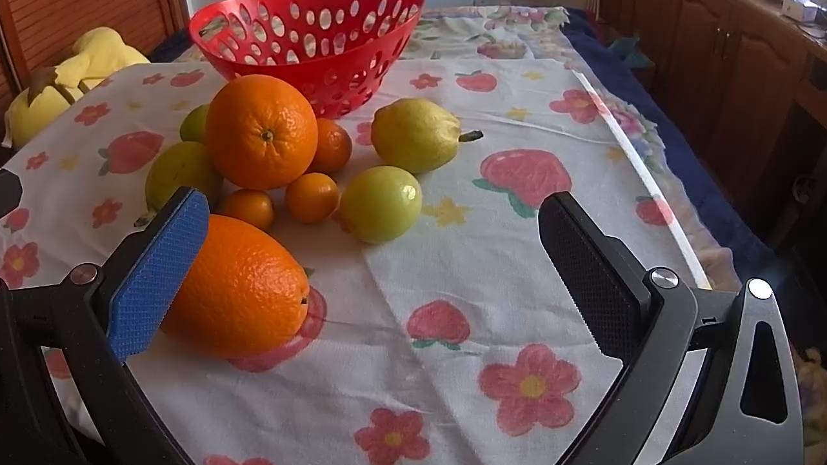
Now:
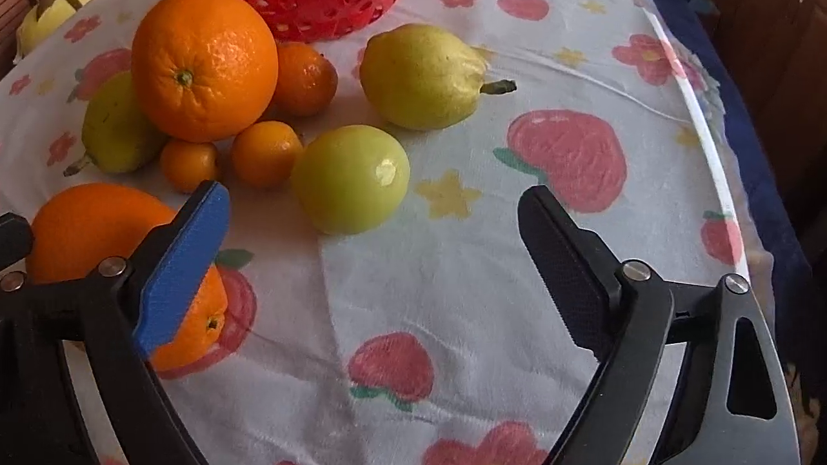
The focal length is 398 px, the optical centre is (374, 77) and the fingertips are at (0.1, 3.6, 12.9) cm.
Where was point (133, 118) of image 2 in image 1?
[202, 176]
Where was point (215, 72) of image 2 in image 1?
[289, 131]
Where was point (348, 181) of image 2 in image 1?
[384, 200]
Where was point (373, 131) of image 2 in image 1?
[394, 168]
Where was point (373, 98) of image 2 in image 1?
[383, 153]
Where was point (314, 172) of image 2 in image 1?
[357, 199]
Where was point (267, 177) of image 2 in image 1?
[317, 212]
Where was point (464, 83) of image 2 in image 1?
[448, 134]
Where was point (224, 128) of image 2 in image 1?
[289, 175]
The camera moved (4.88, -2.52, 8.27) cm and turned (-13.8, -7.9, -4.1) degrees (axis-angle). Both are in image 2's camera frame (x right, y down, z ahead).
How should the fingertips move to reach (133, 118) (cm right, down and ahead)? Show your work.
Match in image 1: (202, 176)
Lens distortion: too large to triangulate
Estimated depth ≈ 19.8 cm
Right of the camera ≈ -13.8 cm
Down from the camera ≈ 2.4 cm
Offset = (right, down, depth) − fingertips = (-13.8, 2.4, 19.8) − (0.1, 3.6, 12.9) = (-13.9, -1.2, 6.9) cm
Between the fingers? no
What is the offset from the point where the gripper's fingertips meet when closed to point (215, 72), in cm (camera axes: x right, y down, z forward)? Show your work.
Match in image 1: (289, 131)
Lens distortion: small
With the camera's turn undone = (289, 131) rotated by (13.8, 7.9, 4.1) degrees = (345, 30)
Parallax in x = 345 − 215 = 130 px
Pixels from centre = 345 − 374 = -29 px
Depth = (focal length × move right − pixels from centre × move ahead) / parallax = (398 × 4.88 − (-29) × 8.27) / 130 = (1942.24 − (-239.83)) / 130 = 2182.07 / 130 = 16.8 cm
Right of the camera ≈ -7.1 cm
Down from the camera ≈ -0.2 cm
Offset = (right, down, depth) − fingertips = (-7.1, -0.2, 16.8) − (0.1, 3.6, 12.9) = (-7.2, -3.8, 3.9) cm
Between the fingers? no
